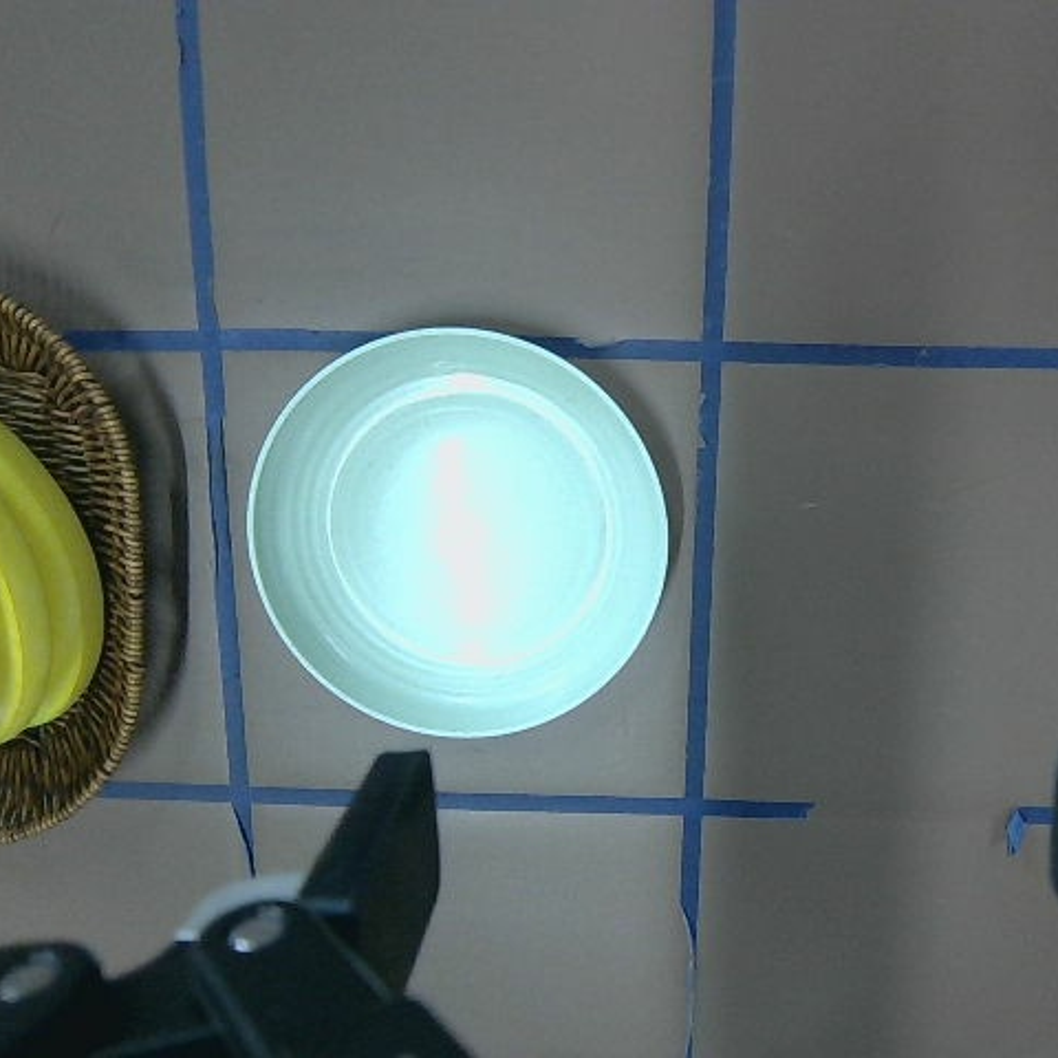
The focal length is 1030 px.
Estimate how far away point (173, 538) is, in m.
0.509
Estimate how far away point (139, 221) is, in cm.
47.5
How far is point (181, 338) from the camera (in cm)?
48.7
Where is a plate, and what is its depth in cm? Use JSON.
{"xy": [461, 534], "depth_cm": 50.1}
